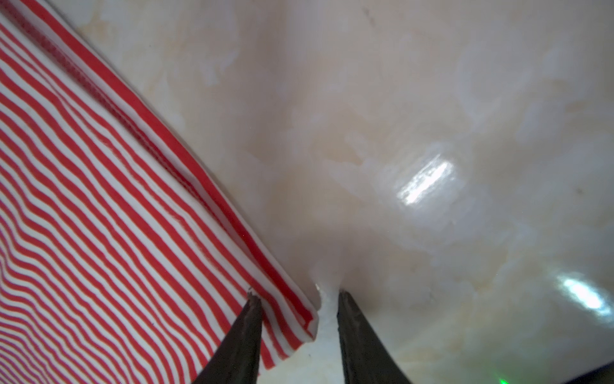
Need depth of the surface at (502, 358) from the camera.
8.5 cm
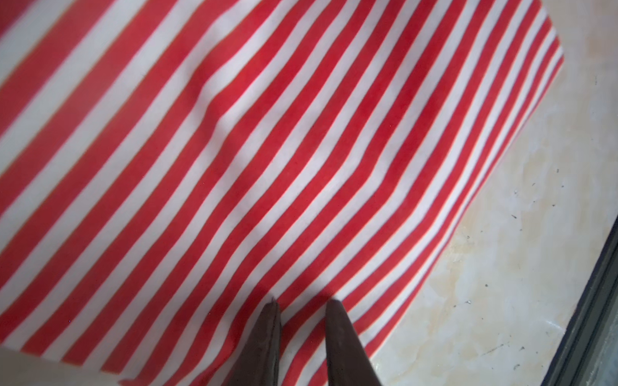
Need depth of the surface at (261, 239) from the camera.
10.1 cm
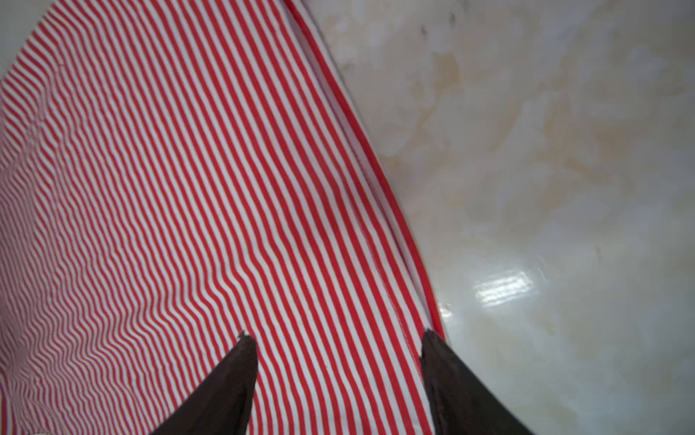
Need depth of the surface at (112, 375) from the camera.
23.6 cm
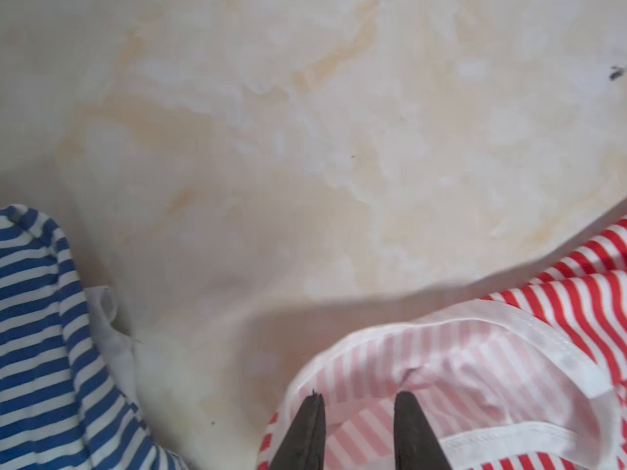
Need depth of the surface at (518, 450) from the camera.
15.7 cm
